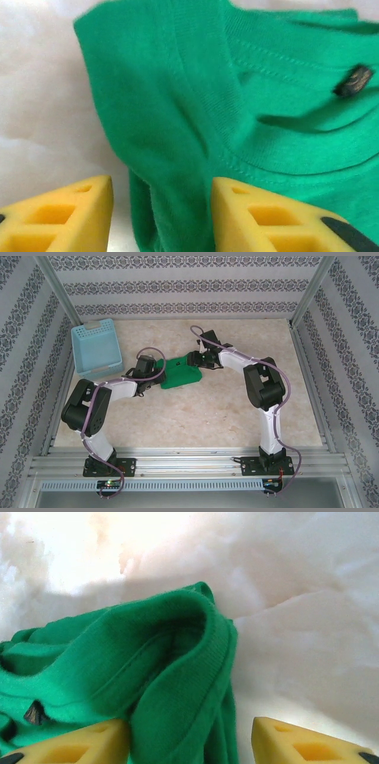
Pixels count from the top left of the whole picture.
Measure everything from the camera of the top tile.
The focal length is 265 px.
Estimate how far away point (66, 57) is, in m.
0.122
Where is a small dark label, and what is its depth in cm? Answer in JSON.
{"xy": [353, 80], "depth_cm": 12.3}
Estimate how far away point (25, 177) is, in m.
0.107
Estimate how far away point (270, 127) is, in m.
0.115
